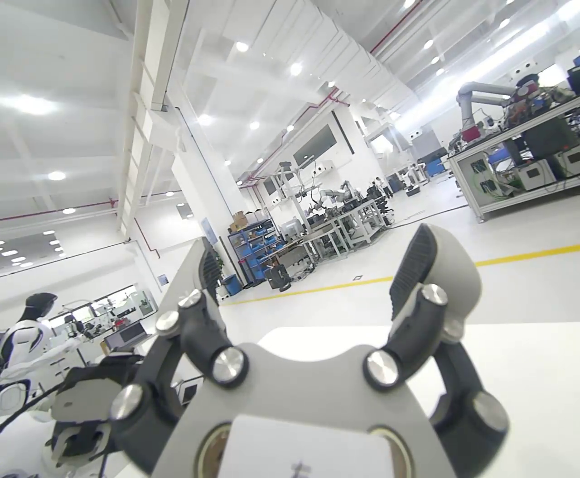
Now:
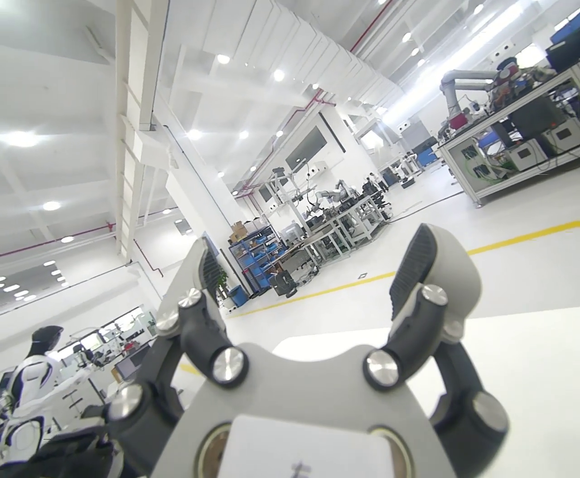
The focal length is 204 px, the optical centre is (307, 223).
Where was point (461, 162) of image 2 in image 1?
[468, 175]
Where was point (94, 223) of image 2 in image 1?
[97, 197]
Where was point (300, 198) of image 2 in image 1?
[303, 194]
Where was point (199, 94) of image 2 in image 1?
[214, 79]
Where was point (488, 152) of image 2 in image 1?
[497, 168]
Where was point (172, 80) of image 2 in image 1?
[189, 62]
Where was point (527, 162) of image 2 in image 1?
[535, 182]
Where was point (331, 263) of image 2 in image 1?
[327, 262]
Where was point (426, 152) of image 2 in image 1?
[434, 162]
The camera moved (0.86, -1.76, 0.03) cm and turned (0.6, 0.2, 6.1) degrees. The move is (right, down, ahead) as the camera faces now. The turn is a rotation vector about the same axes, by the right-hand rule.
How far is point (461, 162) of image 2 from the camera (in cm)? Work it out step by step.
Match in image 1: (468, 175)
Lens distortion: small
Corrected for the turn = (468, 175) rotated by (-0.6, -0.2, -6.1) degrees = (461, 161)
Parallax in y = 161 − 162 = -1 px, too small to triangulate
Estimated depth ≈ 261.7 cm
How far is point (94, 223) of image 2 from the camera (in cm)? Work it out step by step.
Match in image 1: (97, 197)
Lens distortion: small
Corrected for the turn = (97, 197) rotated by (-0.6, -0.2, -6.1) degrees = (94, 222)
Parallax in y = 222 − 223 = -1 px, too small to triangulate
Estimated depth ≈ 599.2 cm
